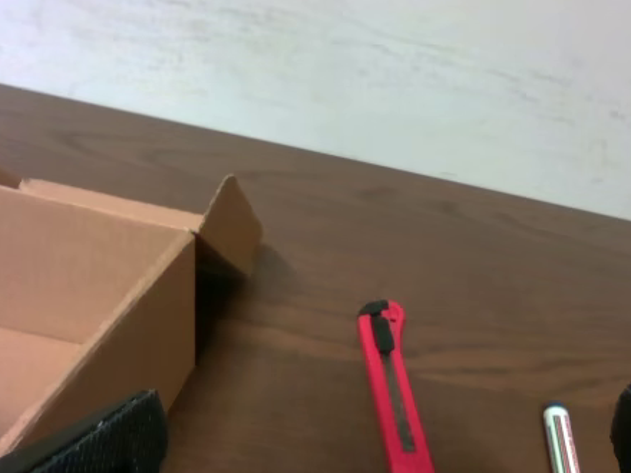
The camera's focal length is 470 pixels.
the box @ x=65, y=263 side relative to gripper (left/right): left
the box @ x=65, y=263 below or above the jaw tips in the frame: above
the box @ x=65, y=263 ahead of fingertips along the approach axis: 15 centimeters
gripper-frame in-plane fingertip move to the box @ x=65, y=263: 18 centimeters left, 4 centimeters down
